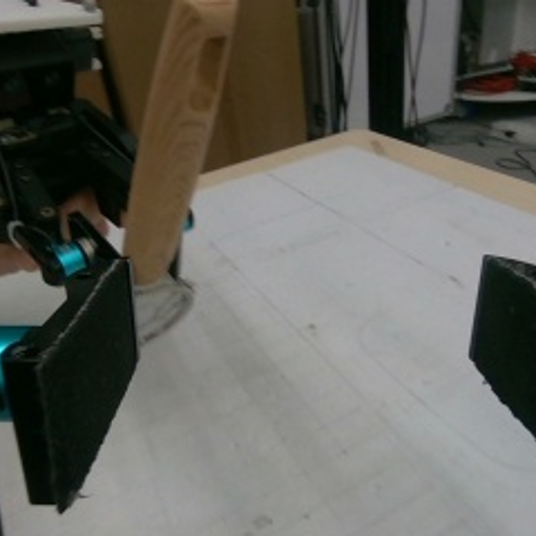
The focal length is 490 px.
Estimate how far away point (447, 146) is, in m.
2.49
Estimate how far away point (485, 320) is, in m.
0.10
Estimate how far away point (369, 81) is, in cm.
148.1
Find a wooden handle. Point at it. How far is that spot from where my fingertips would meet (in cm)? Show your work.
Where the fingertips would meet: pixel (292, 295), depth ~ 11.2 cm
Wooden handle: pixel (199, 25), depth ~ 12.6 cm
Forward = object depth - fingertip depth = 12.6 - 11.2 = 1.4 cm
Right of the fingertips ~ -2.3 cm
Down from the fingertips ~ -7.0 cm
Straight-line distance = sqrt(forward**2 + right**2 + down**2) = sqrt(1.4**2 + (-2.3)**2 + (-7.0)**2) = 7.5 cm
